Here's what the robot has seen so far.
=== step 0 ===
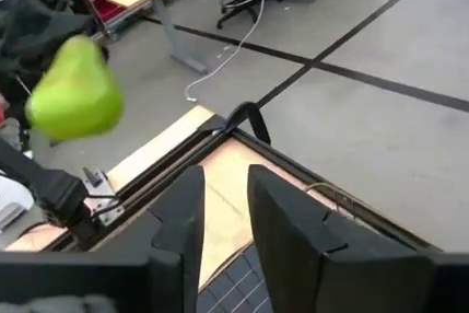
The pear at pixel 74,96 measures 7 centimetres across.
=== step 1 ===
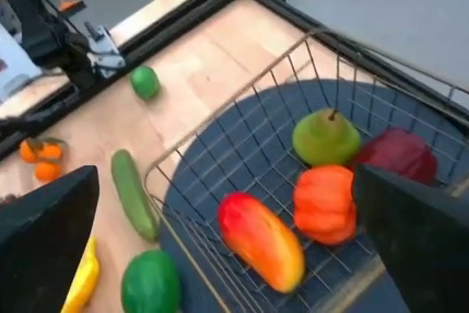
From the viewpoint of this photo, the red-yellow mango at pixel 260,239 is 36 centimetres away.
